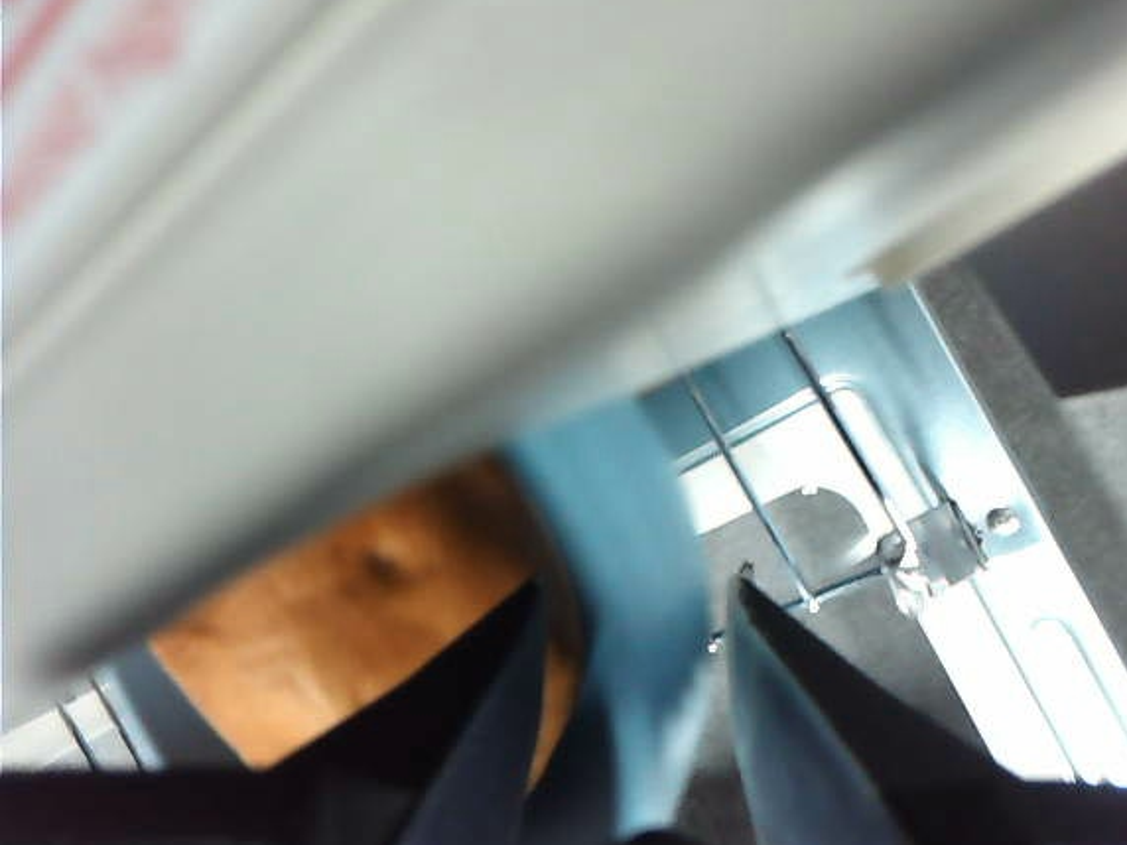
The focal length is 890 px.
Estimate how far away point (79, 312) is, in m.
0.083
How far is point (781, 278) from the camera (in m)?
0.113
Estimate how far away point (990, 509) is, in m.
0.186
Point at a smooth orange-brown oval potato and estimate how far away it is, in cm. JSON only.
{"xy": [304, 639], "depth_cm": 12.1}
